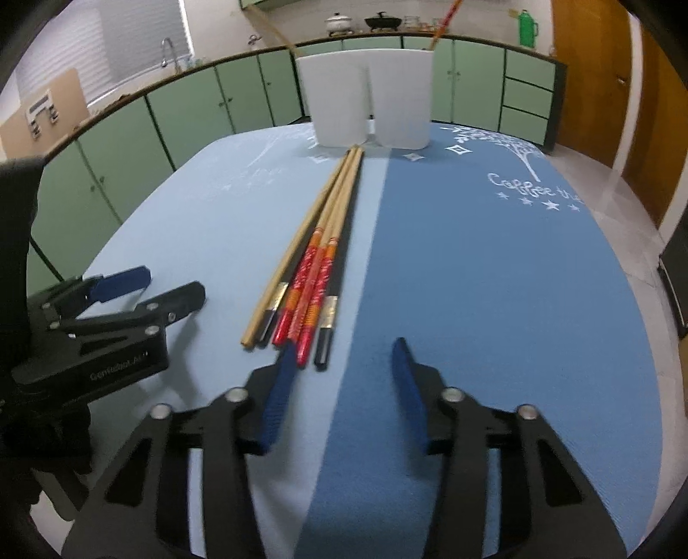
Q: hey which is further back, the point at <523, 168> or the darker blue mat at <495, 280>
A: point at <523, 168>
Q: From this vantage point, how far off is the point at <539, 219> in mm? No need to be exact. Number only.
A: 178
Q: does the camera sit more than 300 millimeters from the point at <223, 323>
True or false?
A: False
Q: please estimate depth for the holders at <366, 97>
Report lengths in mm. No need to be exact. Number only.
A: 243
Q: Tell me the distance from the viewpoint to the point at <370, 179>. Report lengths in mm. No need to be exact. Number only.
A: 233
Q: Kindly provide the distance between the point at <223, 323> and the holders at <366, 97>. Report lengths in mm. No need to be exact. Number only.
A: 269
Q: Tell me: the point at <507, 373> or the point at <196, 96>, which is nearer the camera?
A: point at <507, 373>
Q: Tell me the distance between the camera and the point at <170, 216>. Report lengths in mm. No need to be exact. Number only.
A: 249
